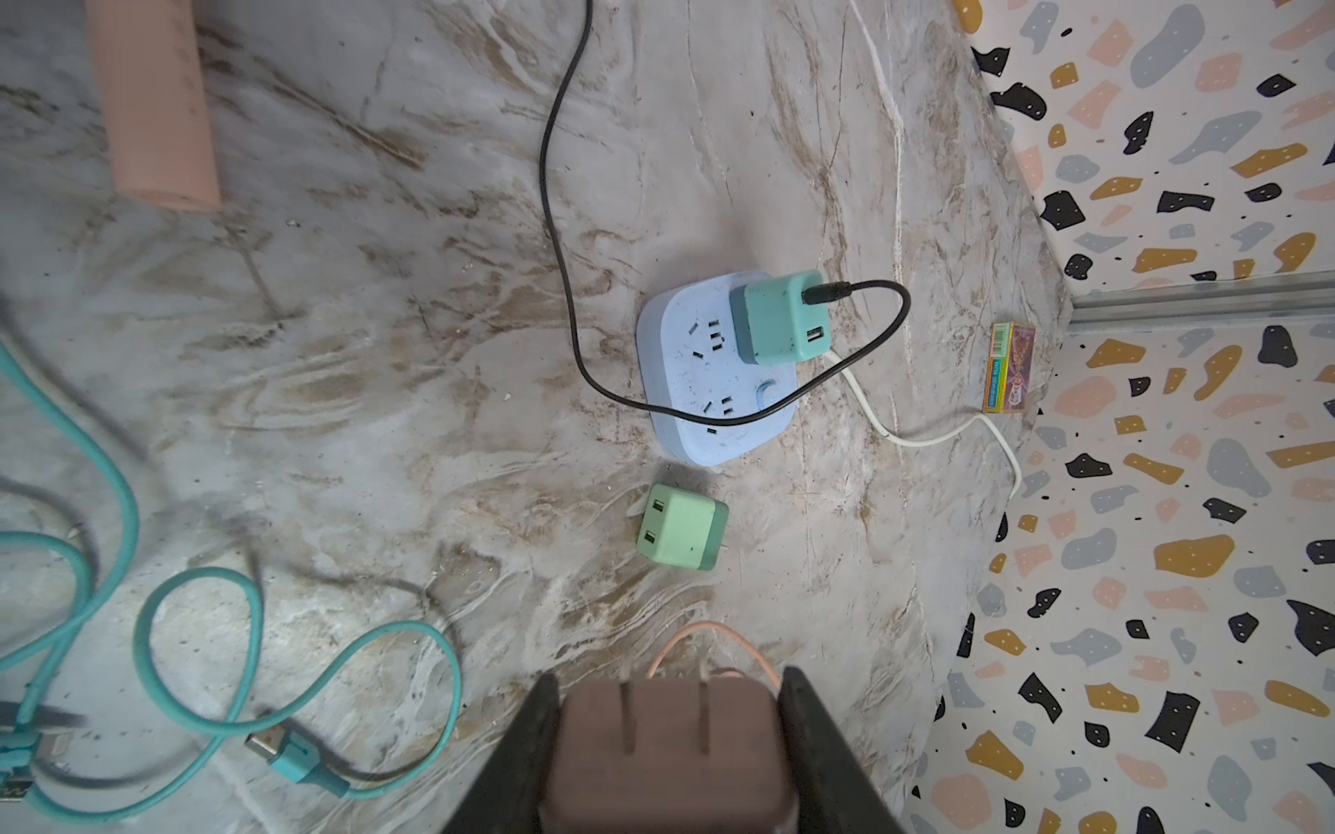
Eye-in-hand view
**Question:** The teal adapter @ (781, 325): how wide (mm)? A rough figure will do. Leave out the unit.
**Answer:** 48

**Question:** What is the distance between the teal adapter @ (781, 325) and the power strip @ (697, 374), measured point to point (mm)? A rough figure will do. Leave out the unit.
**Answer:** 50

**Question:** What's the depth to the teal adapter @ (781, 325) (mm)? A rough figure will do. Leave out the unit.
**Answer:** 235

